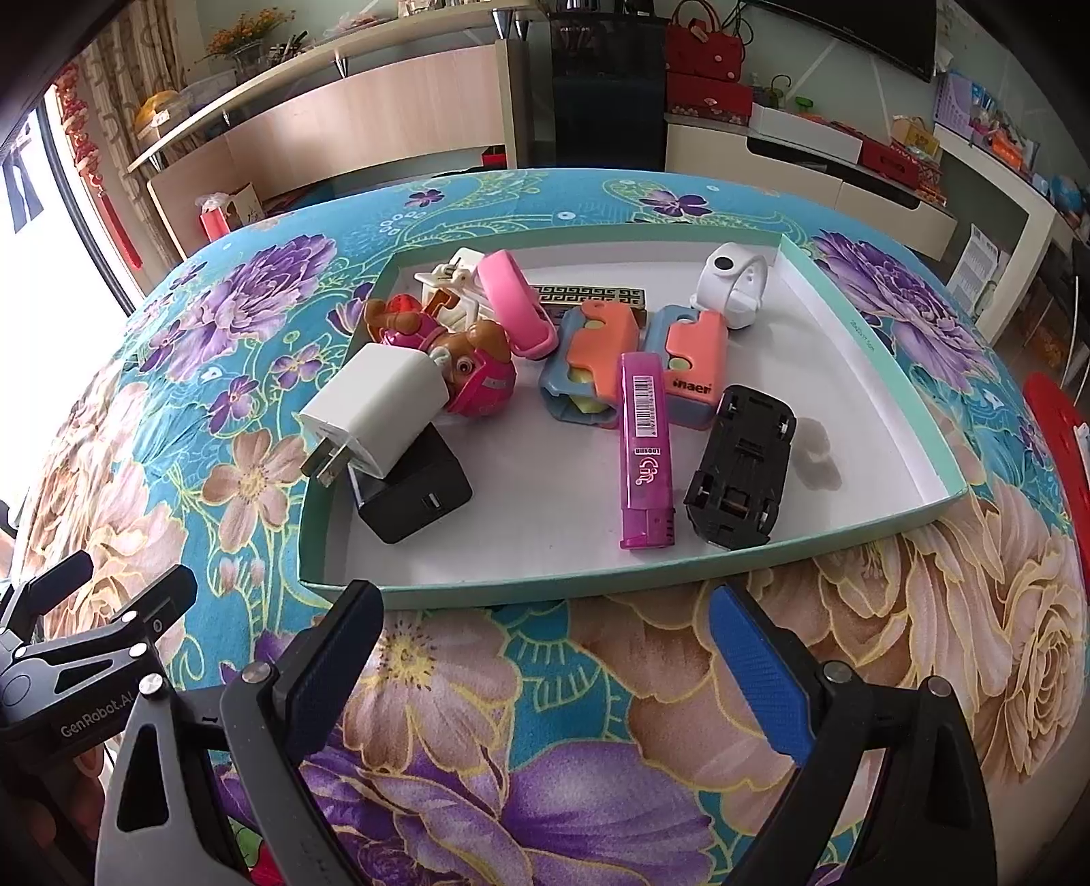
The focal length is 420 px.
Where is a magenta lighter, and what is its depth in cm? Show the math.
Pixel: (644, 444)
Edges: (620, 451), (670, 451)
Size in the image = 670 - 620 = 50 px
Physical size ≈ 2.0 cm
Depth = focal length · physical size / size in the image = 420 · 2.0 / 50 = 16.8 cm
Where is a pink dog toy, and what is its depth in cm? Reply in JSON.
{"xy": [471, 369], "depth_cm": 17.2}
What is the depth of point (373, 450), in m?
0.131
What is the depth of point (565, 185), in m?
0.343
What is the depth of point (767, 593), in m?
0.141
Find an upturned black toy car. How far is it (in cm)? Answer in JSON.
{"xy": [740, 471], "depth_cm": 14.4}
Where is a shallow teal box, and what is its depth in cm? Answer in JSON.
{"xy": [883, 525], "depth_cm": 12.6}
